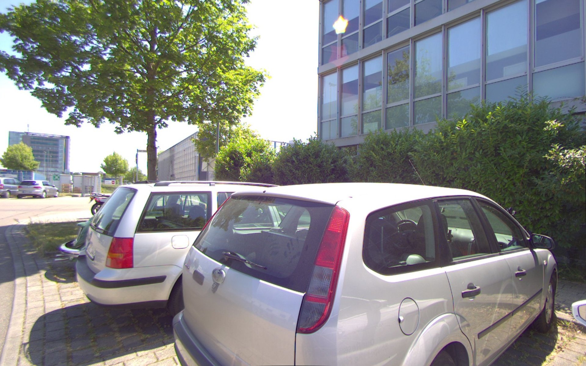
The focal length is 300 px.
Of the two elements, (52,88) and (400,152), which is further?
(52,88)

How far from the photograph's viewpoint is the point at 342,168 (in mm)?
10077

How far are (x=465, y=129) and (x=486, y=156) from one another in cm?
65

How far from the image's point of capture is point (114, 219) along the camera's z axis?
2806mm

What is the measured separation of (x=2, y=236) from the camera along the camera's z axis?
760 cm

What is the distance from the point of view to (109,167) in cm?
7514

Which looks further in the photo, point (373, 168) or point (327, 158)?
point (327, 158)

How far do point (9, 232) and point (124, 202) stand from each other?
8.10 metres

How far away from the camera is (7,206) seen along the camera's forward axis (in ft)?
51.9

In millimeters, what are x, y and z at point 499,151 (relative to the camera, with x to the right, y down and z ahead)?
(3825, -605, 5624)

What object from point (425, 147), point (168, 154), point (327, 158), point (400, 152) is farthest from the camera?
point (168, 154)

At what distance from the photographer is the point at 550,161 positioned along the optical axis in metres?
4.64

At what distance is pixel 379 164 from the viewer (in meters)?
8.21

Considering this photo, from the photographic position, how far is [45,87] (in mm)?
8990

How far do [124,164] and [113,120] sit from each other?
75475 mm

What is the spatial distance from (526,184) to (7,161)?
8895 centimetres

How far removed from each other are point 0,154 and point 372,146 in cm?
8694

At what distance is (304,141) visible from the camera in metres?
10.8

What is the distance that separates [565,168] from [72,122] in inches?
499

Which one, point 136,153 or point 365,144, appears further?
point 136,153

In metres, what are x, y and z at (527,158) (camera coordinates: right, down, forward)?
(4.12, -0.45, 5.33)

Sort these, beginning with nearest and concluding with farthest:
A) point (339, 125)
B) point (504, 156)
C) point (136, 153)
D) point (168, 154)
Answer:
point (504, 156)
point (339, 125)
point (136, 153)
point (168, 154)

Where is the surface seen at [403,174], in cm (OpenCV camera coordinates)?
(286, -26, 792)
